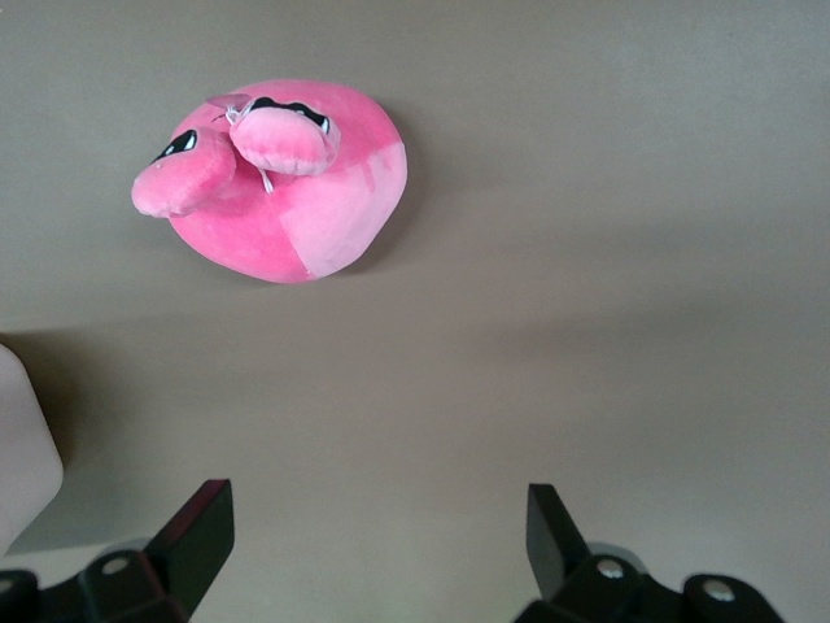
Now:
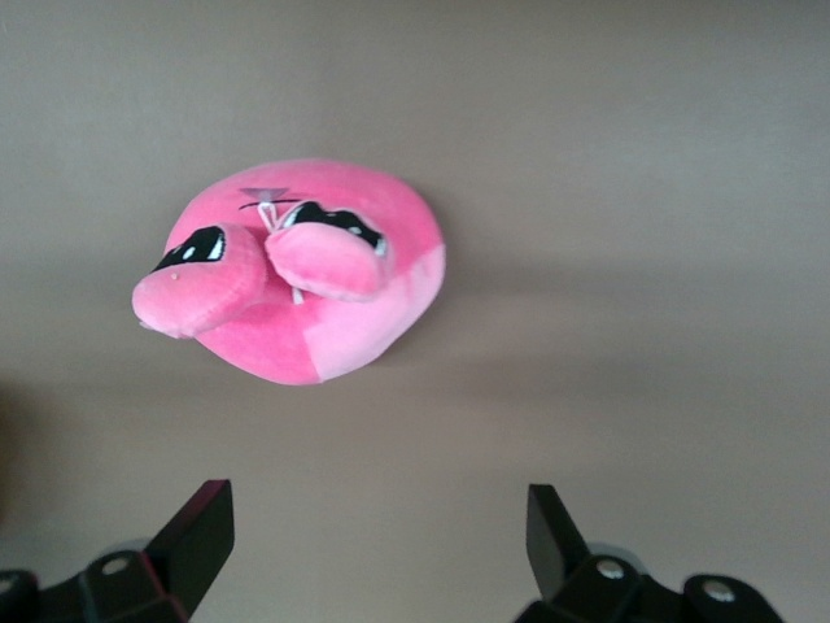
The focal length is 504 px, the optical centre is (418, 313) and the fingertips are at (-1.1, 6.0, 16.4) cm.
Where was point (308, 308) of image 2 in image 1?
[279, 195]
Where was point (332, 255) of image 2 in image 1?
[279, 128]
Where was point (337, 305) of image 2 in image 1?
[303, 188]
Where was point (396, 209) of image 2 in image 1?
[349, 109]
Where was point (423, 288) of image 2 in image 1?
[386, 180]
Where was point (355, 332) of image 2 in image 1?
[326, 217]
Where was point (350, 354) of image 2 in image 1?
[328, 242]
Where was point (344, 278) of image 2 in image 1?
[292, 147]
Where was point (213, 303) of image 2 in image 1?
[190, 180]
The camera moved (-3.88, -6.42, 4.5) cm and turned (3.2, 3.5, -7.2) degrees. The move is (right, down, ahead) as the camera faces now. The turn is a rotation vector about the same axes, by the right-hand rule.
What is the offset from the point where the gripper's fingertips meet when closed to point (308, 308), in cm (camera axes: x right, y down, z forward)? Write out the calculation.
Match in image 1: (279, 195)
Lens distortion: small
Corrected for the turn = (279, 195) rotated by (-3.2, -3.5, 7.2) degrees = (262, 204)
Disparity in y = 204 - 308 = -104 px
Pixels from centre = 204 - 313 = -109 px
Depth = (focal length * move down - pixels from centre * move ahead) / disparity = (504 * (-6.42) - (-109) * 4.5) / (-104) = (-3235.68 - (-490.5)) / (-104) = -2745.18 / (-104) = 26.4 cm
Right of the camera = (x - centre x) * depth / focal length = (308 - 418) * 26.4 / 504 = -5.8 cm
Down from the camera = (y - centre y) * depth / focal length = (308 - 313) * 26.4 / 504 = -0.3 cm
From the fingertips = (right, down, depth) - fingertips = (-5.8, -0.3, 26.4) - (-1.1, 6.0, 16.4) = (-4.7, -6.3, 10.0) cm
If I closed now, would that point be between the fingertips? no
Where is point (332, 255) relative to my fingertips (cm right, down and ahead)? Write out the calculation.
Match in image 1: (279, 128)
Lens distortion: small
Corrected for the turn = (279, 128) rotated by (-3.2, -3.5, 7.2) degrees = (271, 139)
Disparity in y = 139 - 255 = -116 px
Pixels from centre = 139 - 313 = -174 px
Depth = (focal length * move down - pixels from centre * move ahead) / disparity = (504 * (-6.42) - (-174) * 4.5) / (-116) = (-3235.68 - (-783)) / (-116) = -2452.68 / (-116) = 21.1 cm
Right of the camera = (x - centre x) * depth / focal length = (332 - 418) * 21.1 / 504 = -3.6 cm
Down from the camera = (y - centre y) * depth / focal length = (255 - 313) * 21.1 / 504 = -2.4 cm
From the fingertips = (right, down, depth) - fingertips = (-3.6, -2.4, 21.1) - (-1.1, 6.0, 16.4) = (-2.5, -8.4, 4.7) cm
If I closed now, would that point be between the fingertips? no
